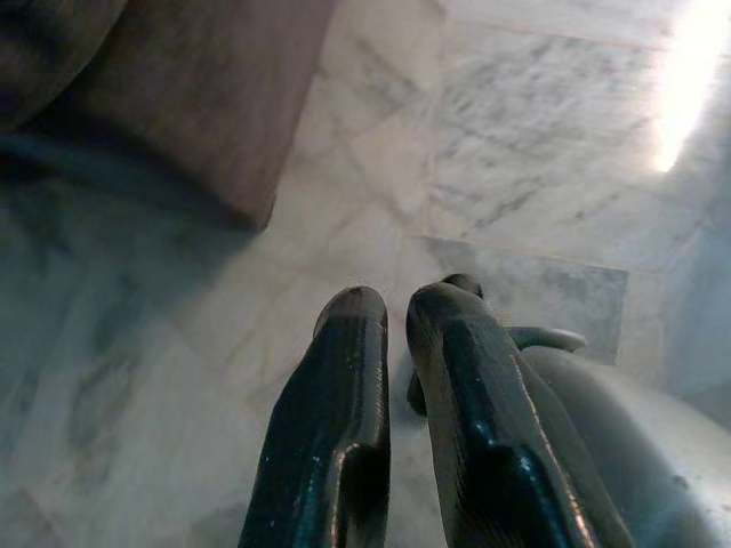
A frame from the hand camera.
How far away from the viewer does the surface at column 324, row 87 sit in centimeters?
67.3 centimetres

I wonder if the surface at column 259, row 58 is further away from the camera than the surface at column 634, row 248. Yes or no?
no

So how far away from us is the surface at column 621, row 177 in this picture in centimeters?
63.8 centimetres

